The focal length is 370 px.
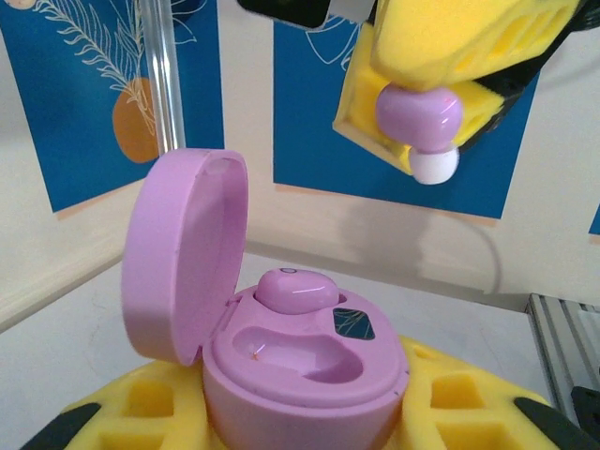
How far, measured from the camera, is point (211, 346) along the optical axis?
6.9 cm

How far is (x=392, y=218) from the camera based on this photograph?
2.225 feet

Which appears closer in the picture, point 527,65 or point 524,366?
point 527,65

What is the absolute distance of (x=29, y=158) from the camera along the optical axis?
53.3 cm

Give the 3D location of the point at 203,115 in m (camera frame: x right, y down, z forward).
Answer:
(-0.196, -0.220, 0.747)

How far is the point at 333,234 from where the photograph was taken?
2.417 ft

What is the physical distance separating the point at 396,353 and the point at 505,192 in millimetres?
611

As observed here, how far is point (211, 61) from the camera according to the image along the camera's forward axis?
0.695 meters

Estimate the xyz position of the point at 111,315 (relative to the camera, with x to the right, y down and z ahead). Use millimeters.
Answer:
(-287, 138, 554)

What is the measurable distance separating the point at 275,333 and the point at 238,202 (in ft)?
0.122

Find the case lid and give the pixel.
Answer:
[182, 253]

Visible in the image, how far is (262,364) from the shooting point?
0.061 metres

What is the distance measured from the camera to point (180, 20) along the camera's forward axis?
0.686 metres

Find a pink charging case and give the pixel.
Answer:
[309,375]

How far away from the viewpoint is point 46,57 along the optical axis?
20.83 inches

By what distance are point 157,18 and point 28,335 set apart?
0.574 m

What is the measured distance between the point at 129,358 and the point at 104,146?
1.238 feet

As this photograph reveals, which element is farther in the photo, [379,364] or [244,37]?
[244,37]

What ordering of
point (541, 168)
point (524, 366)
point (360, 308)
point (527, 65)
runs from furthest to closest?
point (541, 168) → point (524, 366) → point (527, 65) → point (360, 308)
